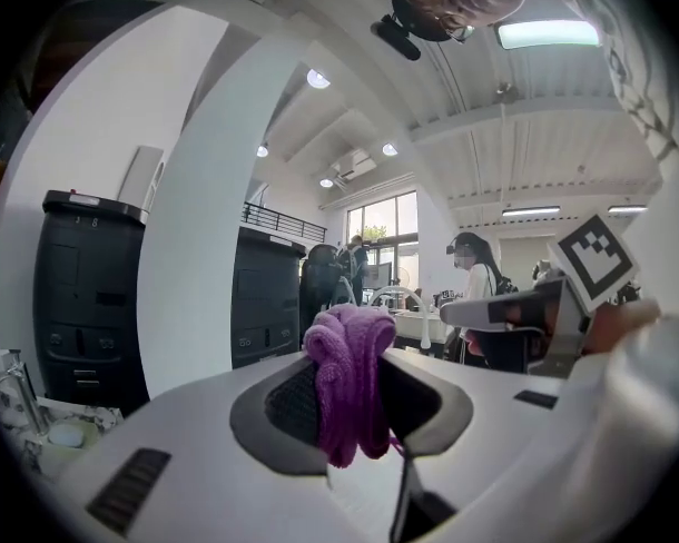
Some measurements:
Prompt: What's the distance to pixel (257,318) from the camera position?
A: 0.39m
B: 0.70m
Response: B

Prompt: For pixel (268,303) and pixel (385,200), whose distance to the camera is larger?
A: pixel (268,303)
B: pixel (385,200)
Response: B

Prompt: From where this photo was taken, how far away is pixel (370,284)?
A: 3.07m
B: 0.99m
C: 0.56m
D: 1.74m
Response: A

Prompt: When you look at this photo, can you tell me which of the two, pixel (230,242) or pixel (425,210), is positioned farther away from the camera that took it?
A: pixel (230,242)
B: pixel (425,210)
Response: B

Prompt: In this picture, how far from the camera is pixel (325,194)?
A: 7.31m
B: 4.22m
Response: A

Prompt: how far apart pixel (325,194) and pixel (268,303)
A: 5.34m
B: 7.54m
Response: B

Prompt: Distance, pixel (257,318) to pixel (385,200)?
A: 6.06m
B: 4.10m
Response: A

